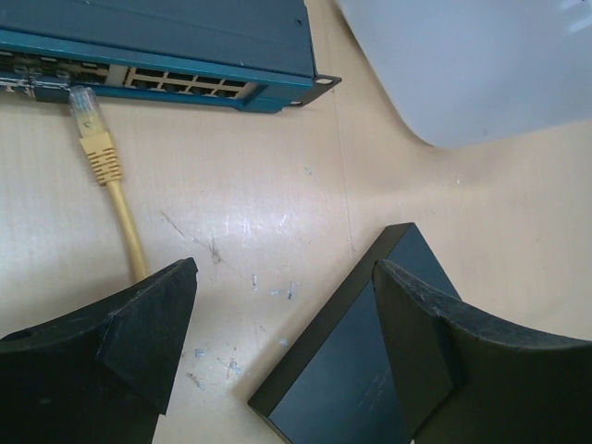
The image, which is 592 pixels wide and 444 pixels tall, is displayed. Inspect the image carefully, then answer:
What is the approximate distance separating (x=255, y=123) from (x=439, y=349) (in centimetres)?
17.6

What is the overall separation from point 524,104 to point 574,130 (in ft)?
1.24

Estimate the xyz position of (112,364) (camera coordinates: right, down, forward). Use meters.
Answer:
(-0.043, 0.032, 0.083)

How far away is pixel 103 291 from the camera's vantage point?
16.6cm

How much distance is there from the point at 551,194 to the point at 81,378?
507 millimetres

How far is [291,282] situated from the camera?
0.728 ft

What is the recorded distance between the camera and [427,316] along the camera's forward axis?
0.09 m

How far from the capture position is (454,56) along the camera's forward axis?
0.712 ft

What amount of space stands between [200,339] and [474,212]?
27.2 centimetres

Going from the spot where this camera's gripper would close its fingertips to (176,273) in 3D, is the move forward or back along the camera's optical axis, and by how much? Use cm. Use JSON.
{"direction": "back", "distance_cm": 2.2}

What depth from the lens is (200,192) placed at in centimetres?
19.7

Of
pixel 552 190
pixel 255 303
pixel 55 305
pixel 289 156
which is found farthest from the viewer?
pixel 552 190

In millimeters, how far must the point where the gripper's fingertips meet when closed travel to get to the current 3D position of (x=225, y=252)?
62

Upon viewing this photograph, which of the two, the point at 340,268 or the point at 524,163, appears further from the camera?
the point at 524,163

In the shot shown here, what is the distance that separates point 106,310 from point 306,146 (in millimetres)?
173

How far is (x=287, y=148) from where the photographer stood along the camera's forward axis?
231mm

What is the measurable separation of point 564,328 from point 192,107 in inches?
18.19

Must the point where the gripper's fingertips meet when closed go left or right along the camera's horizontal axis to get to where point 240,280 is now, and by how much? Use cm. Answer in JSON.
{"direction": "left", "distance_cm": 2.7}

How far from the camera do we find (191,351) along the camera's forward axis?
0.608 feet

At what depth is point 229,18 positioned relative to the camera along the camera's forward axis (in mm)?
170

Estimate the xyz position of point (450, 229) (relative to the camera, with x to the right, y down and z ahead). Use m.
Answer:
(0.132, 0.002, 0.314)

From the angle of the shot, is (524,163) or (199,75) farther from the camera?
(524,163)

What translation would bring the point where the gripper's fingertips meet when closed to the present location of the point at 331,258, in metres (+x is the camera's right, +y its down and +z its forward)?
(0.028, 0.005, 0.091)

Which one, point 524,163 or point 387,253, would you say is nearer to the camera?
point 387,253

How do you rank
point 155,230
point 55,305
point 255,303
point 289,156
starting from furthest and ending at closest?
point 289,156 → point 255,303 → point 155,230 → point 55,305

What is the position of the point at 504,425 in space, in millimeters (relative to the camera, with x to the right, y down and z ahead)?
(35, 34, 61)

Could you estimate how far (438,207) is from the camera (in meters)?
0.31
